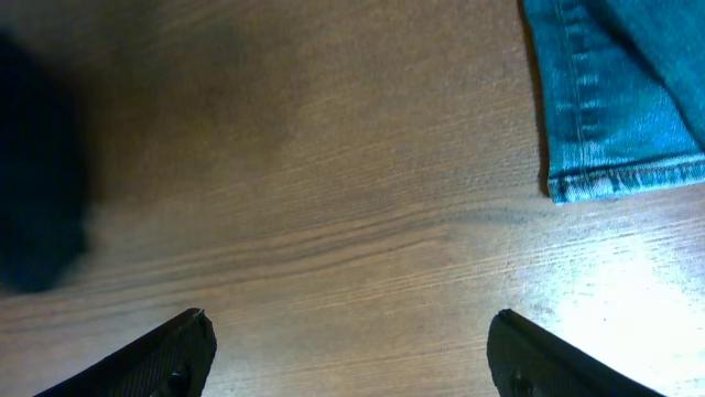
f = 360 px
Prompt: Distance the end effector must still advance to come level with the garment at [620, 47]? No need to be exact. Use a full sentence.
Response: The gripper's remaining advance to be level with the garment at [620, 47] is 13 centimetres.

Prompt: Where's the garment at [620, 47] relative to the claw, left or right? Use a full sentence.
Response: In this image, the garment at [620, 47] sits on the gripper's right.

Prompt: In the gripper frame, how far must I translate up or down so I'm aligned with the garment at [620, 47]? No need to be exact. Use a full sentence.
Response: Relative to where the jaws point in the wrist view, the garment at [620, 47] is 7 centimetres up.

